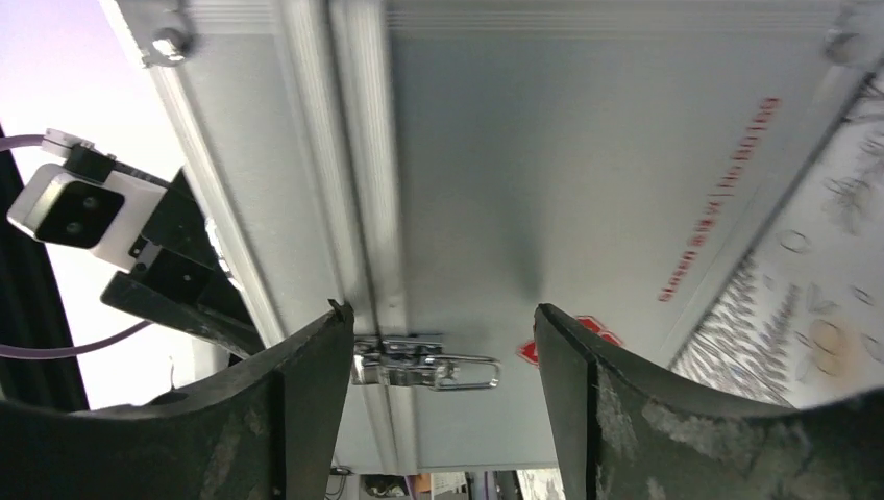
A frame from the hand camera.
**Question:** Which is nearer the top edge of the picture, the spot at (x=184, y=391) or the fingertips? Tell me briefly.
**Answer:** The fingertips are nearer the top of the picture than the spot at (x=184, y=391).

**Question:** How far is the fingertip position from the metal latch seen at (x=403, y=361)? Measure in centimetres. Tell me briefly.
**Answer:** I'd put it at 3.9 centimeters.

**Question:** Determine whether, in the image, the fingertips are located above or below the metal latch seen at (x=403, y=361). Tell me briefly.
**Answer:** The fingertips appear above the metal latch seen at (x=403, y=361) in the image.

